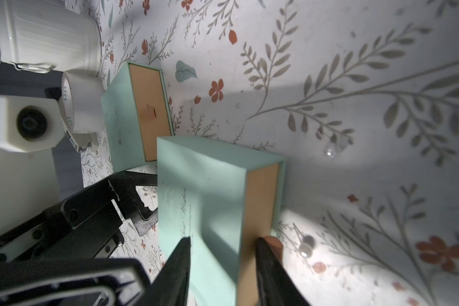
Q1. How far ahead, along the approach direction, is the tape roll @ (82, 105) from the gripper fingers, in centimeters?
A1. about 21.3 cm

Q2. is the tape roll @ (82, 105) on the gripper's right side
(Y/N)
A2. N

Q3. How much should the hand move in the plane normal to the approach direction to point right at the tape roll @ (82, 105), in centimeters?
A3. left: 23.1 cm, then up: 2.4 cm

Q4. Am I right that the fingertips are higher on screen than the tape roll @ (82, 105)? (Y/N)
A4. N

